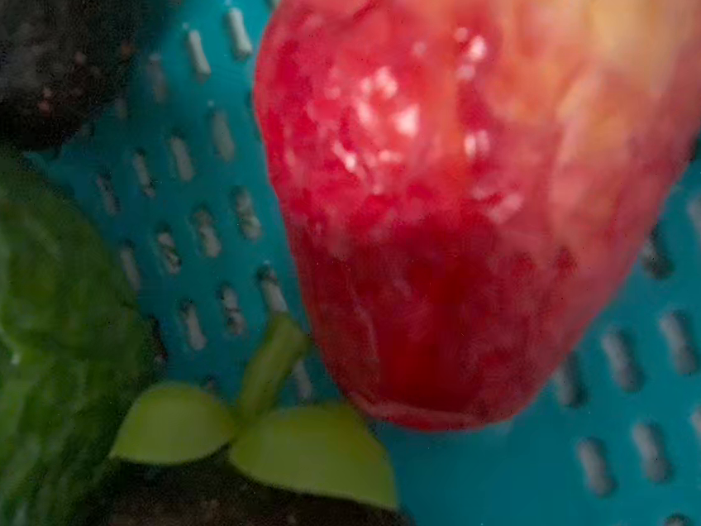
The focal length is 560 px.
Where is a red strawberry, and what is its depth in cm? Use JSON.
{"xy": [495, 42], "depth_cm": 5.1}
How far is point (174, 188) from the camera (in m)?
0.110
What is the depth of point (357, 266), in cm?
6.4
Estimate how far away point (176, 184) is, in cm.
11.0
